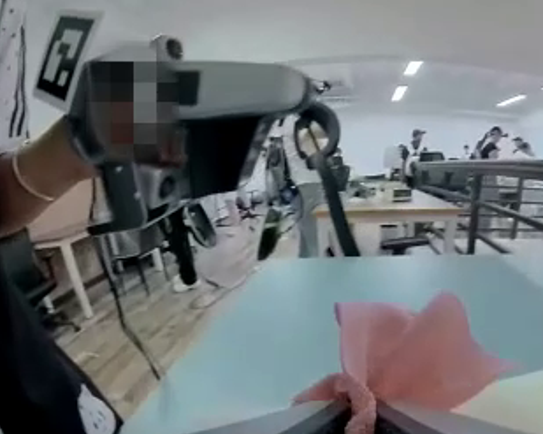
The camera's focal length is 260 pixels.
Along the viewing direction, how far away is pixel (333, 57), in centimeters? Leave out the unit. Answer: 272.7
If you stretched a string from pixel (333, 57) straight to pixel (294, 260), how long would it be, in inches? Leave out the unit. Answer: 111.5
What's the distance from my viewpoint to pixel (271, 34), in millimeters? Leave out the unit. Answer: 2833
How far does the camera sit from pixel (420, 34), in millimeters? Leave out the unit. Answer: 2367
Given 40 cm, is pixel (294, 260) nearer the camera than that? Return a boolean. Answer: False
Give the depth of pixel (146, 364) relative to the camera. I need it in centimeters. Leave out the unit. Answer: 157.8
